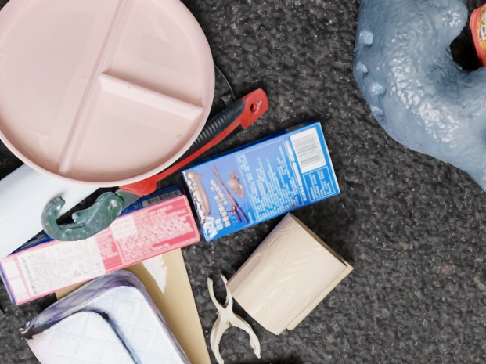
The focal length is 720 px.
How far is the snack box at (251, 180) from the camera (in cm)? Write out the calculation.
Edge pixels: (193, 206), (330, 156)
Actual size parallel to the image plane ≈ 15.9 cm
Size in the image = √((330 − 193)² + (206 − 156)²) = 146 px
Distance = focal length × actual size / size in the image = 720 × 15.9 / 146 = 78.4 cm
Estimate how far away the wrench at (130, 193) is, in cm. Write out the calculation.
Edge pixels: (43, 228), (268, 106)
Actual size parallel to the image plane ≈ 26.2 cm
Size in the image = √((268 − 43)² + (228 − 106)²) = 256 px
Distance = focal length × actual size / size in the image = 720 × 26.2 / 256 = 73.7 cm
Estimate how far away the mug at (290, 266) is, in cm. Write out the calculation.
Edge pixels: (321, 239), (251, 316)
Actual size parallel to the image plane ≈ 11.4 cm
Size in the image = √((321 − 251)² + (316 − 239)²) = 104 px
Distance = focal length × actual size / size in the image = 720 × 11.4 / 104 = 78.9 cm
